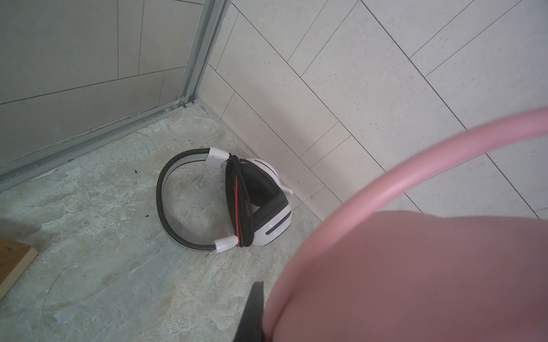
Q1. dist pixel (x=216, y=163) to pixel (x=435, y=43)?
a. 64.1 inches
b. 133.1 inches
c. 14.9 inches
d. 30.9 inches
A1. c

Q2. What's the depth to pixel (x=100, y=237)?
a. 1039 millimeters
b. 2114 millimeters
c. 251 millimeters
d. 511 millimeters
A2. c

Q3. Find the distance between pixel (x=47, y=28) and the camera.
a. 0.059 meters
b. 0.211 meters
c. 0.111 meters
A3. b

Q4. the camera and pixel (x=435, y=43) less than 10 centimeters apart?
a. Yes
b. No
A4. b

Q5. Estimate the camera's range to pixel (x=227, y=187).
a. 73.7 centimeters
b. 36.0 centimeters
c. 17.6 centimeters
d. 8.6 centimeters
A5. b

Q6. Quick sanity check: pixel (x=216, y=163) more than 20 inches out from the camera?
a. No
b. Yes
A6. a

